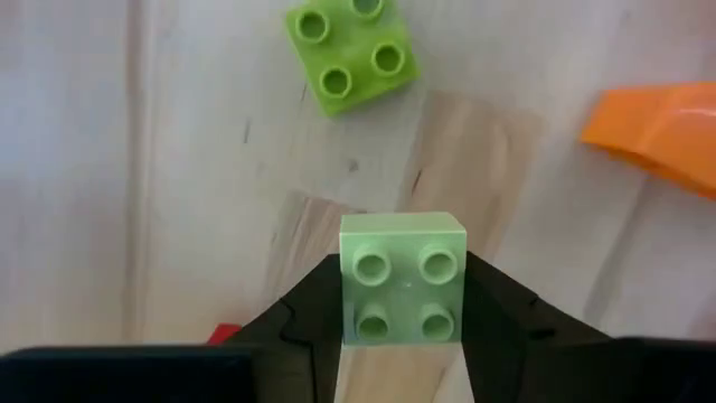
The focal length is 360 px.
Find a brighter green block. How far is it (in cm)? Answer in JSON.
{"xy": [351, 53], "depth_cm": 10.3}
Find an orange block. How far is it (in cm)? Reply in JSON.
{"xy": [660, 128], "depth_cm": 9.7}
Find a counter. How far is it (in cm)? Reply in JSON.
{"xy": [201, 168], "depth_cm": 13.4}
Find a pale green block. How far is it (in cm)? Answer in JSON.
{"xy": [402, 293], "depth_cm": 8.9}
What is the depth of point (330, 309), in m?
0.078
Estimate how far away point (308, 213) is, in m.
0.139
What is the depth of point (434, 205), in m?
0.137
